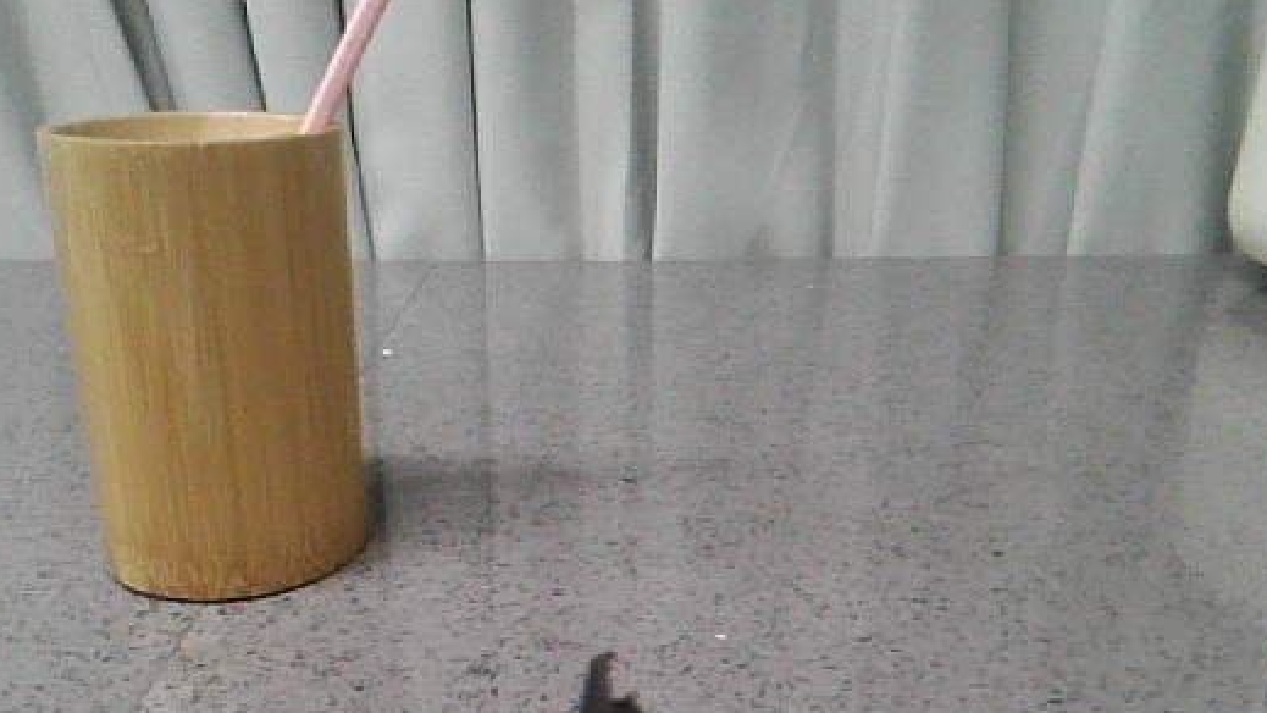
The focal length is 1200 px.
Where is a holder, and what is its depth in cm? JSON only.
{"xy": [213, 352], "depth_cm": 32.2}
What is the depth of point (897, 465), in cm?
43.9
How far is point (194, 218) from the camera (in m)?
0.309
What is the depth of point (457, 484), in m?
0.431
